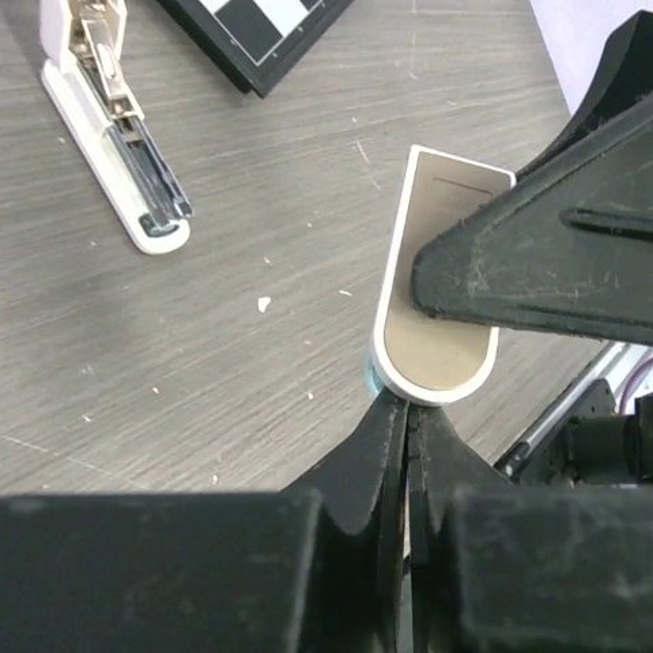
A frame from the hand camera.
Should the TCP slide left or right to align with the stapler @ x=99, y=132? My answer: left.
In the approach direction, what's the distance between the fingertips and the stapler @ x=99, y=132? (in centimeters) Roughly 17.1 centimeters.
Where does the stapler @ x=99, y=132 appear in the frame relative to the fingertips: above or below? The stapler @ x=99, y=132 appears above the fingertips in the frame.
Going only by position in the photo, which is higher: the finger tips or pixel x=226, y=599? In the photo, the finger tips appear higher than pixel x=226, y=599.
